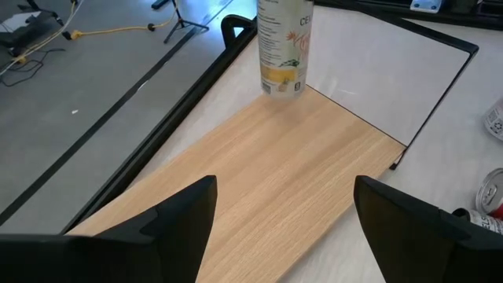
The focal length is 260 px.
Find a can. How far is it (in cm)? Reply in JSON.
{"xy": [285, 16], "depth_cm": 24.4}
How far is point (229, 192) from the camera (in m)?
0.30
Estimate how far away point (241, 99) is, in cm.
44.8
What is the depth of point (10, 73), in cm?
213.4
